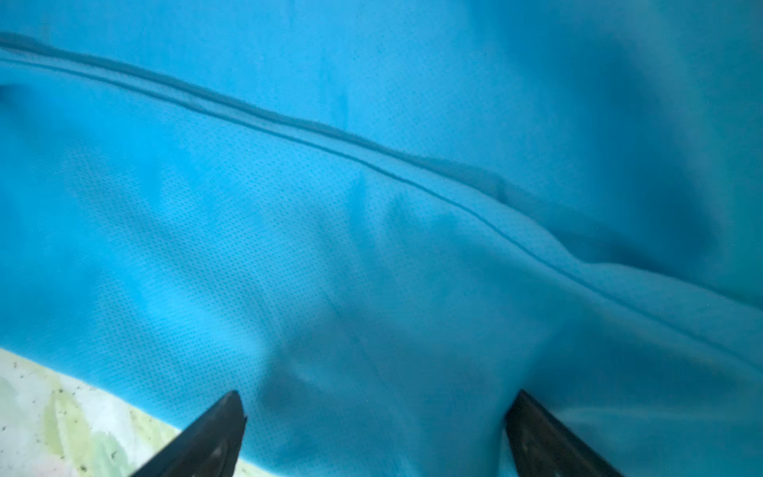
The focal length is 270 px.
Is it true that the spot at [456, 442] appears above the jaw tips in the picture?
No.
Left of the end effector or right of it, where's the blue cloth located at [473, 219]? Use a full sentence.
Relative to the end effector, the blue cloth falls on the right.
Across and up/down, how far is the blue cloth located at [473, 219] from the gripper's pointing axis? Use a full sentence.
To line the gripper up with the blue cloth located at [473, 219] in its own frame, it should move 0.031 metres to the right and 0.057 metres up.
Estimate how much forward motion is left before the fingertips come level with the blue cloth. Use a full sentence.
The forward distance from the fingertips along the approach axis to the blue cloth is 0.019 metres.
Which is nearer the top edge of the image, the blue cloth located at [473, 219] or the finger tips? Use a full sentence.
The blue cloth located at [473, 219] is closer to the top edge than the finger tips.
